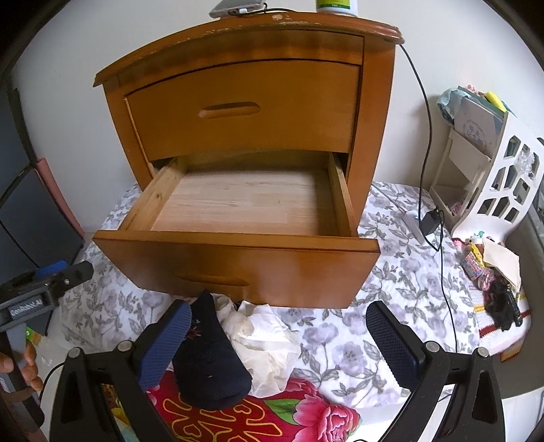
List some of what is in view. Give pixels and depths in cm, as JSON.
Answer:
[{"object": "quilt", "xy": [345, 344], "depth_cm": 34.5}]

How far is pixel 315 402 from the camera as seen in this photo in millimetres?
192

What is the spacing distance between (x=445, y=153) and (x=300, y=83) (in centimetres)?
70.0

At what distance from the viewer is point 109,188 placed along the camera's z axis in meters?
0.890

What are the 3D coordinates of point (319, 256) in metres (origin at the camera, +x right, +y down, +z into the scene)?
(0.046, 0.034, 0.197)

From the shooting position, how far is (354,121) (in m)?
0.275

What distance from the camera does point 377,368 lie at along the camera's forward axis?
0.297 m

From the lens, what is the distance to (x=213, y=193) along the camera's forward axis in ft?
1.369

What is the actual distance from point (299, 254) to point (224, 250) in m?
0.076

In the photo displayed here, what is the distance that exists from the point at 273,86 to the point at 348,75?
4.23 inches

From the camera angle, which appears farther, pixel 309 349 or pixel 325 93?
pixel 309 349

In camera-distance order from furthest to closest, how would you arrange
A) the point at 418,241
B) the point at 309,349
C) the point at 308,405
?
the point at 418,241 → the point at 309,349 → the point at 308,405

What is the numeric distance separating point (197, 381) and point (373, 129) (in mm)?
410

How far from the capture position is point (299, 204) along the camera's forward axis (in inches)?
14.91

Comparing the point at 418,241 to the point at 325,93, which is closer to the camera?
the point at 325,93

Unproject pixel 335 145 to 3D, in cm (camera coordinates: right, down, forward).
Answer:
(10.1, -12.2, 31.2)

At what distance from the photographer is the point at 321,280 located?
230 mm

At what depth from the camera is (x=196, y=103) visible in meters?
0.279
